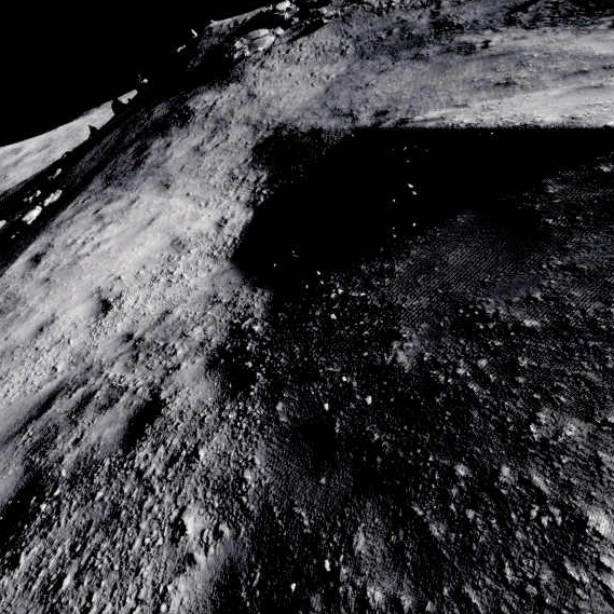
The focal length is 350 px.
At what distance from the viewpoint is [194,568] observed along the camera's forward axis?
6.74ft

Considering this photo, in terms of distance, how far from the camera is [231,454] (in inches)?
107

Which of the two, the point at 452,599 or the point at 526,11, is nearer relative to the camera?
the point at 452,599

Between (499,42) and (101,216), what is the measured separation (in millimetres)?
12218

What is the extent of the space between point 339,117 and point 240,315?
8.12 m

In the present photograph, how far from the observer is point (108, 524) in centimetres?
252

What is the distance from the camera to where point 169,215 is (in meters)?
9.05

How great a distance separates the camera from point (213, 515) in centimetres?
231

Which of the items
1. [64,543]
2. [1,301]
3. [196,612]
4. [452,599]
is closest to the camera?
[452,599]

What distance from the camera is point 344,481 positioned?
6.83 ft

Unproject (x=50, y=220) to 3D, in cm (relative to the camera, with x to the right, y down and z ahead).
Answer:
(-870, -291, 1180)

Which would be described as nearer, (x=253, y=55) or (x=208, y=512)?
(x=208, y=512)

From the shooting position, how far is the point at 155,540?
2.29 meters

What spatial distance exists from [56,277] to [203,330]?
5316mm

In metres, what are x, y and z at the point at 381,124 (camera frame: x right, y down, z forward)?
(1.75, -4.28, 8.20)

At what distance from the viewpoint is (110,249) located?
8205 millimetres

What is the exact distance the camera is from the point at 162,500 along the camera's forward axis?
255cm

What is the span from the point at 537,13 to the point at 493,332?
44.5 ft

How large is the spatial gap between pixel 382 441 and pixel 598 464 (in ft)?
3.46

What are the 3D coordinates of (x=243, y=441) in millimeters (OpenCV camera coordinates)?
(-516, 1097, 2784)

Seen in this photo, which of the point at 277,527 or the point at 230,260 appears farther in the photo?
the point at 230,260

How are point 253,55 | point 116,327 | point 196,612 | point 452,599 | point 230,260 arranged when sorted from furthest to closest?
point 253,55, point 230,260, point 116,327, point 196,612, point 452,599

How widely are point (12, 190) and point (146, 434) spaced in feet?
243
